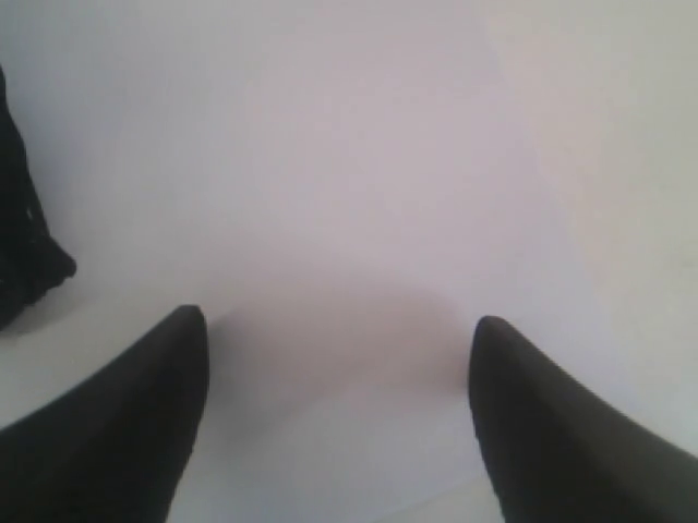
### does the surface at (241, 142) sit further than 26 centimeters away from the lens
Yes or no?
No.

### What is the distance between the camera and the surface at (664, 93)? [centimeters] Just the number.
14.1

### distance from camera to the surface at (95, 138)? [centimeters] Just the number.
13.5

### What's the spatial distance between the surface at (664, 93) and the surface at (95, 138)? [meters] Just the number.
0.146

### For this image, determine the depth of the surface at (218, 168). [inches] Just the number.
5.3

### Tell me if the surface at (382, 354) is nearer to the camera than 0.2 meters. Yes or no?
Yes.

